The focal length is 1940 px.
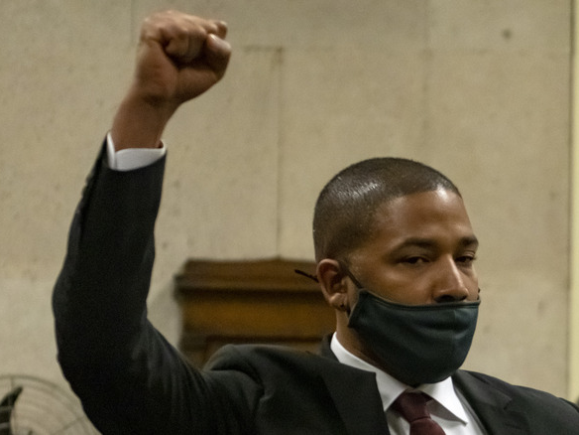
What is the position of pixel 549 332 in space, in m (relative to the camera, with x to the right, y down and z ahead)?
(1.50, 0.66, 11.13)

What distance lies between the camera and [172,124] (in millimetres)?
11010

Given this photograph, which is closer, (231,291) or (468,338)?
(468,338)

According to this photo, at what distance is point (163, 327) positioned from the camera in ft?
35.1

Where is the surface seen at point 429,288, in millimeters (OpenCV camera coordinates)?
(271, 137, 3741)

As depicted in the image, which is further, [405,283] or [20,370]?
[20,370]

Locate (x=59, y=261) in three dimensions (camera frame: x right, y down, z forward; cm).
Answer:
(-127, 24, 1075)

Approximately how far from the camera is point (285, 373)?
3.77 m

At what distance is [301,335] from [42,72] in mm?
2079

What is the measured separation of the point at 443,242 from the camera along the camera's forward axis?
378cm

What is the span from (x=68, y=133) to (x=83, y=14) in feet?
2.23

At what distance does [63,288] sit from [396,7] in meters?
8.46

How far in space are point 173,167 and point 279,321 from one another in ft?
3.66

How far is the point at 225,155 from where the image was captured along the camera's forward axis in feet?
36.0

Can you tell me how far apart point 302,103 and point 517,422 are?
7.27 metres

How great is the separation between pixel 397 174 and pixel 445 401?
50 centimetres

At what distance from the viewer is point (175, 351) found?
3.46 metres

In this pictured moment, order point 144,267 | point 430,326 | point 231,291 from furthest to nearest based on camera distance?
1. point 231,291
2. point 430,326
3. point 144,267

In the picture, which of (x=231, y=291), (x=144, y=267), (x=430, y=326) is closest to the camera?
(x=144, y=267)

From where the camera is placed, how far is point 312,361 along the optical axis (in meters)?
3.80

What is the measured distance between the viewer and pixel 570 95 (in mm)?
11276

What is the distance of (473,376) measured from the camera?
4.24m
